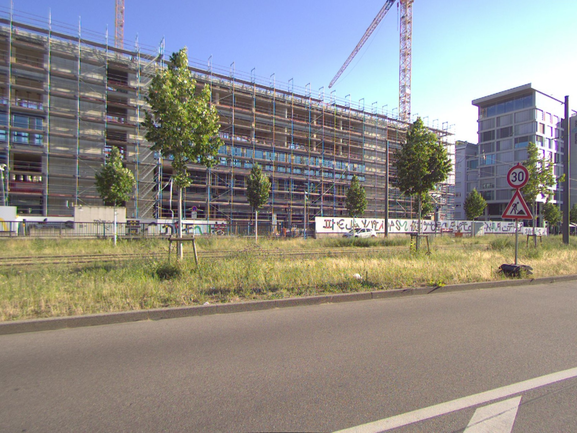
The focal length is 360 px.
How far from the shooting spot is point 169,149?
356 inches

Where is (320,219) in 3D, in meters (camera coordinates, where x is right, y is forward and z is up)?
(4.33, 48.07, -0.42)

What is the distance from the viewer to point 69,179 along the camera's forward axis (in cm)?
3838

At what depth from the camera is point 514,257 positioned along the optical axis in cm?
1189

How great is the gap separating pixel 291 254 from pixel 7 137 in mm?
35313

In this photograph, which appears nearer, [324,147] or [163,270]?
[163,270]

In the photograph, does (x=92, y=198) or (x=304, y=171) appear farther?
(x=304, y=171)

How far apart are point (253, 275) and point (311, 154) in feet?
161

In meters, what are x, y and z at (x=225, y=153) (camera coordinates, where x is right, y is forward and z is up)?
(-8.13, 46.24, 7.91)

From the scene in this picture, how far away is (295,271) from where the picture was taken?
888 centimetres

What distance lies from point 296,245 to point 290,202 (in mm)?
27697

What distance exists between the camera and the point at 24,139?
3582 cm

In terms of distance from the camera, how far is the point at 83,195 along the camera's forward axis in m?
38.9

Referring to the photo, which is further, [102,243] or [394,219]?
[394,219]

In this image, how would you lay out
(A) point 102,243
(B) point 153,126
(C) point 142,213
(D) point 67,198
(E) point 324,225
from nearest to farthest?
(B) point 153,126, (A) point 102,243, (D) point 67,198, (C) point 142,213, (E) point 324,225

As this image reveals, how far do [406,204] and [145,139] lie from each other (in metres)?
64.3

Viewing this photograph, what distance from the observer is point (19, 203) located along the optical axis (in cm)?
3591

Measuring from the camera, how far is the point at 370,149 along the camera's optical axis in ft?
207

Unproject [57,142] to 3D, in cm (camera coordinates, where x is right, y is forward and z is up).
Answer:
(-2449, 3787, 755)

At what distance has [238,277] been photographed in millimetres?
7988

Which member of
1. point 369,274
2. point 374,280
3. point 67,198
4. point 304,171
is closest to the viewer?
point 374,280

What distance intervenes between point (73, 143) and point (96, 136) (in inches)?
112

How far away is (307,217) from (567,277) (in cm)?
4358
